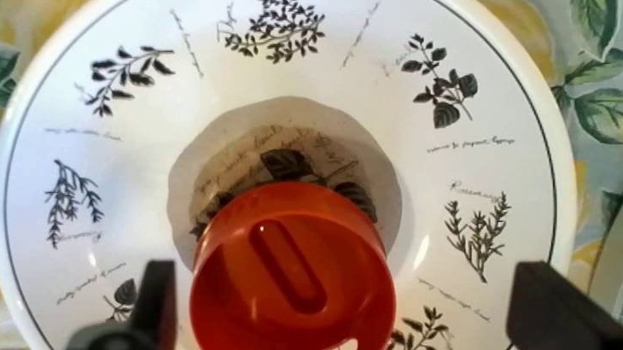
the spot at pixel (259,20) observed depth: 14.2 in
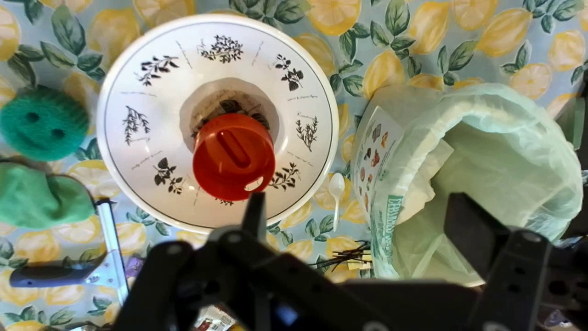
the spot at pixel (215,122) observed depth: 18.8 in
